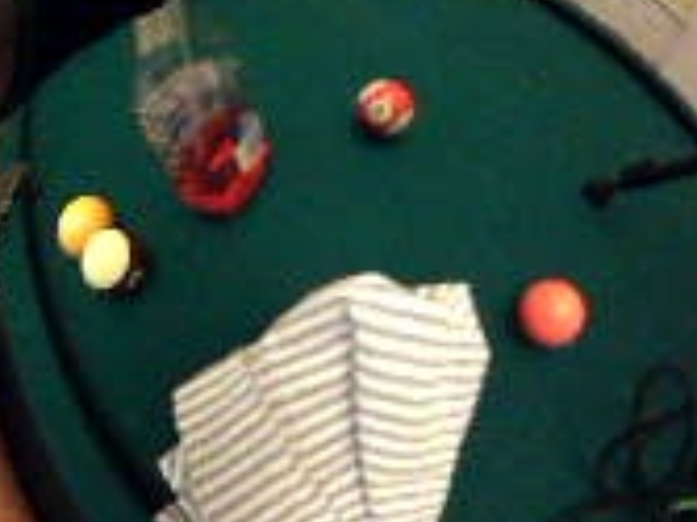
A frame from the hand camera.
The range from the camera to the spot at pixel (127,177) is 32.6 centimeters.
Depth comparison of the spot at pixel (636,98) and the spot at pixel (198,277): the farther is the spot at pixel (636,98).
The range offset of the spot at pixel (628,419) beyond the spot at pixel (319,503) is 5.3 centimeters.
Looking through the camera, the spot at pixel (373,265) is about 29.3 centimeters away.
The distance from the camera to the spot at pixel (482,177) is 34.3 centimeters.
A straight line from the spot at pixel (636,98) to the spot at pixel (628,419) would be 63.4 centimeters long.
